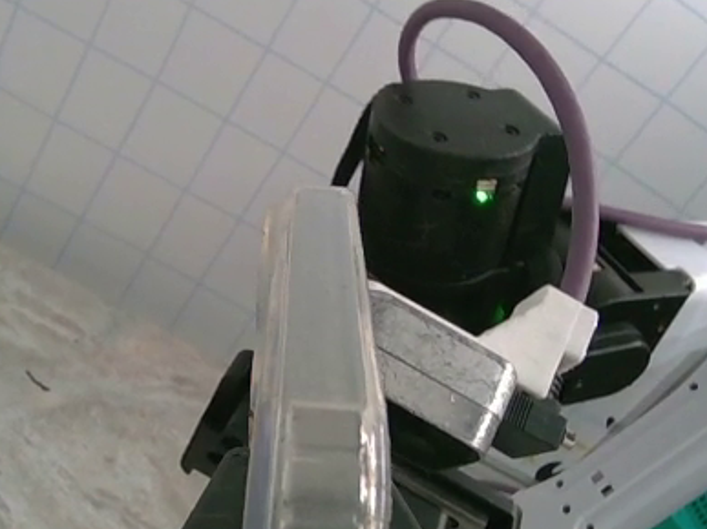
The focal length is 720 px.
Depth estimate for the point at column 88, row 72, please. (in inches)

26.2

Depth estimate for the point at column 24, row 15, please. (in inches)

25.1

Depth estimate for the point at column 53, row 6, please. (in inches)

25.1

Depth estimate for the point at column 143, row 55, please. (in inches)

26.1

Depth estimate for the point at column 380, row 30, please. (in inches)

26.2

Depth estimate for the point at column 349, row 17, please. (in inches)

25.9

